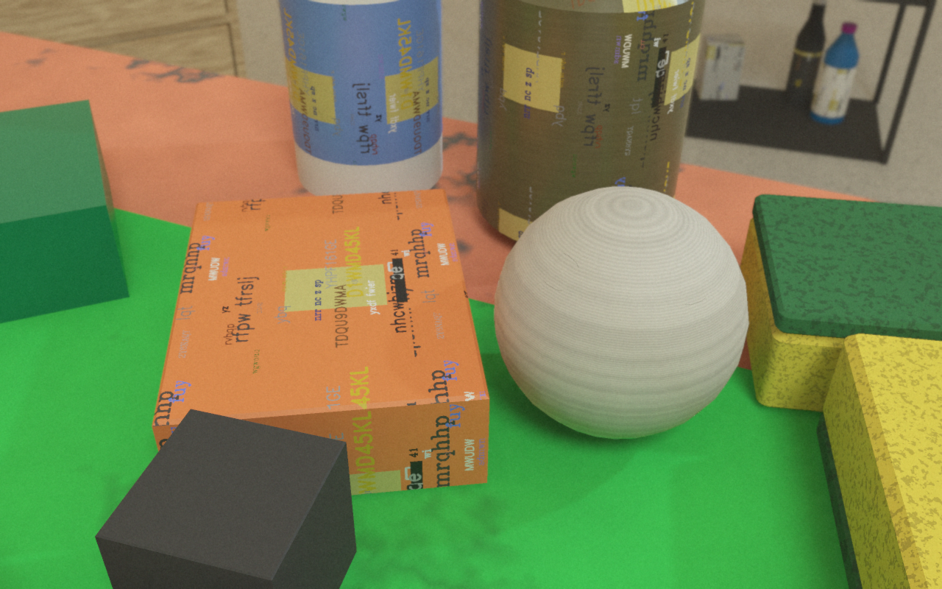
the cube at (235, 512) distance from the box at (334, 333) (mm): 57
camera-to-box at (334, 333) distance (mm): 212
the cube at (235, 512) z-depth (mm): 163
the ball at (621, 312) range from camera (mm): 188
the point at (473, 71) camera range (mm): 2194
